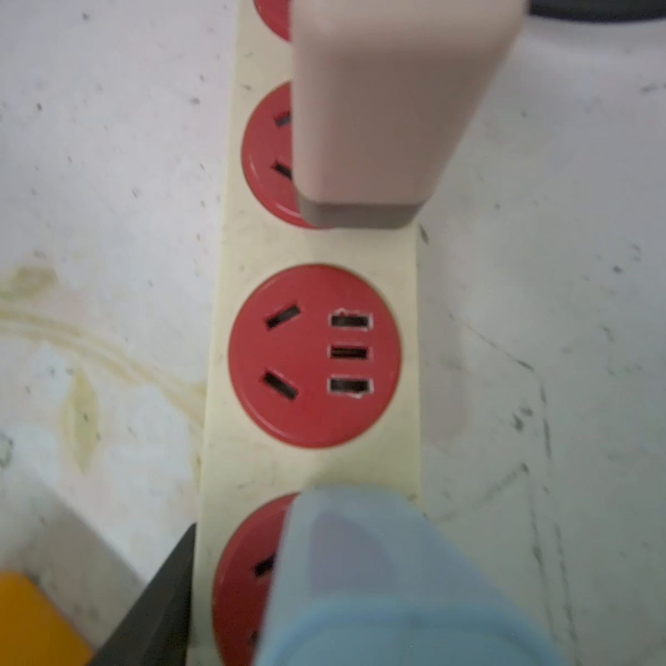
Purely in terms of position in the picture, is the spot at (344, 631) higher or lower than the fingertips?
lower
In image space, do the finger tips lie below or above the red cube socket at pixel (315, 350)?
below
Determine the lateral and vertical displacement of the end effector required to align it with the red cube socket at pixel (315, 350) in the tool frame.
0.2 cm to the right / 4.9 cm up
